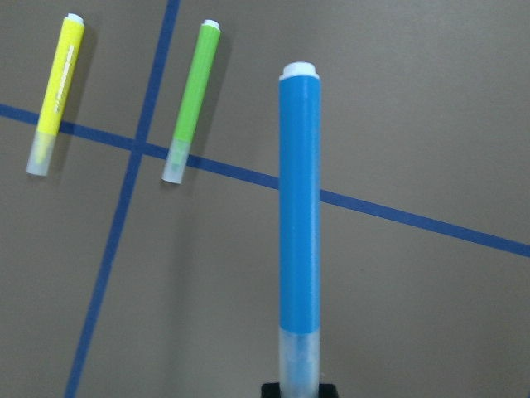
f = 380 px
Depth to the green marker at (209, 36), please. About 29.7 cm
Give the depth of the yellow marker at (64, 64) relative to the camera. About 30.0 cm
